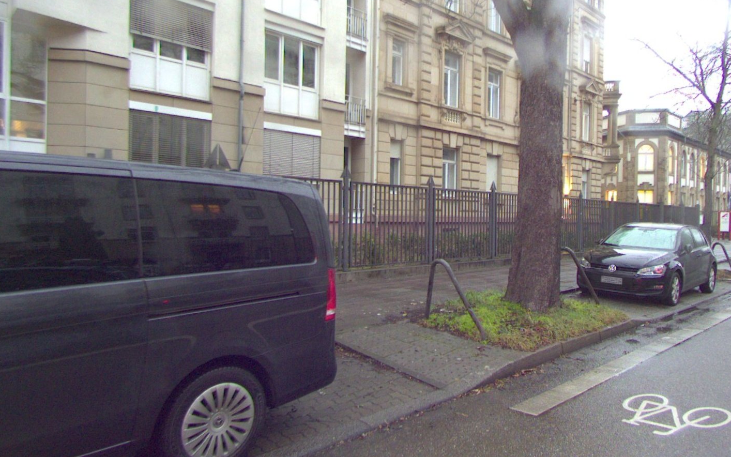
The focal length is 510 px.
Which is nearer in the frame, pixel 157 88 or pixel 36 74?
pixel 157 88

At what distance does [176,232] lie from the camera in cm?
300

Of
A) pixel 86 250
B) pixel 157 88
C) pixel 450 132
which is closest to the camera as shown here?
pixel 86 250

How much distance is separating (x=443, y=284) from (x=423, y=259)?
1813mm

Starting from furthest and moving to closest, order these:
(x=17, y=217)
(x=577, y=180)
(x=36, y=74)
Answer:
1. (x=577, y=180)
2. (x=36, y=74)
3. (x=17, y=217)

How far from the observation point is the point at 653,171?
38755 mm

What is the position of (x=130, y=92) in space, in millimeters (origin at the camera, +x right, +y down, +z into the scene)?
(-5849, -3288, 13119)

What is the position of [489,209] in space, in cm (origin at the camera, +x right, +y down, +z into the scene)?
(332, -50, 1347)

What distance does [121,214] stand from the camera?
2.84 meters

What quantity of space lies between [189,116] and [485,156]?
13.4 m

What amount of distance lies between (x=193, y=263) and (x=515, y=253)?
17.2ft

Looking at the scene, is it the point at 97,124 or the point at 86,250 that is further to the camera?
the point at 97,124

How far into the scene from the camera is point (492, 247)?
13.6m

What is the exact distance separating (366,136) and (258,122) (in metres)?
4.28

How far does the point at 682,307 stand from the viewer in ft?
29.3

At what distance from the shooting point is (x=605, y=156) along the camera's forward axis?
30.3m

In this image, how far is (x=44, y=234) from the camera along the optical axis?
2.58m

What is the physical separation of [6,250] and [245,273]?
1.21m

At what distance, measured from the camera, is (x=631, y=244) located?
9888 mm

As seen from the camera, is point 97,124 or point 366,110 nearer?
point 97,124

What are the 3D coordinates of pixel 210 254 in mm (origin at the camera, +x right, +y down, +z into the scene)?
(-918, 148, 3128)

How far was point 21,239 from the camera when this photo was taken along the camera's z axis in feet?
8.35

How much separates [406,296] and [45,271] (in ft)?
21.0
